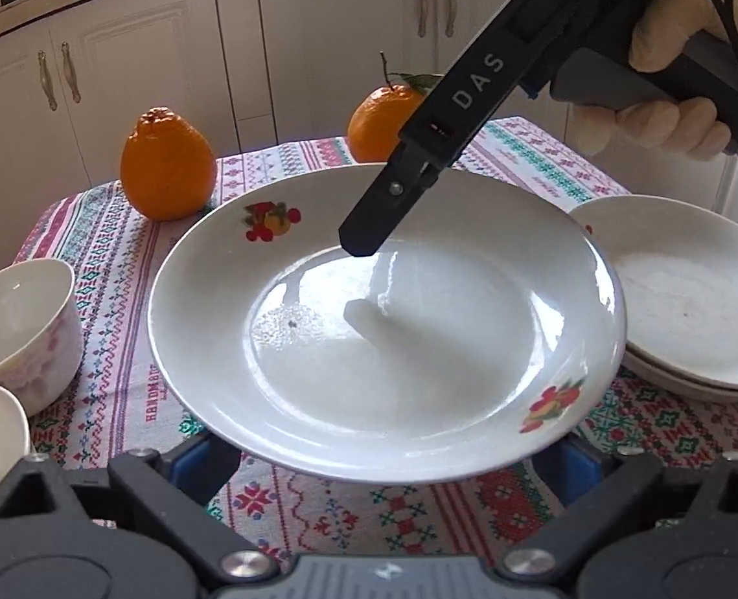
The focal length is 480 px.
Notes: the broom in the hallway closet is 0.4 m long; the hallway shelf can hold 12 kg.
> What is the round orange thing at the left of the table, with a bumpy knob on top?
It is an orange citrus fruit.
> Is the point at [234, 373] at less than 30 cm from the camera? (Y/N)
Y
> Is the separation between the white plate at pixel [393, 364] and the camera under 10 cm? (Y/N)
N
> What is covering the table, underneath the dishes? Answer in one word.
Tablecloth
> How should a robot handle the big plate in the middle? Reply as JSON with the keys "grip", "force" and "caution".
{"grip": "hold it by the rim", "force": "gentle but firm", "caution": "keep it level and don't knock it, as it could chip or break"}
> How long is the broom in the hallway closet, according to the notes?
The notes say the broom is 0.4 m long.
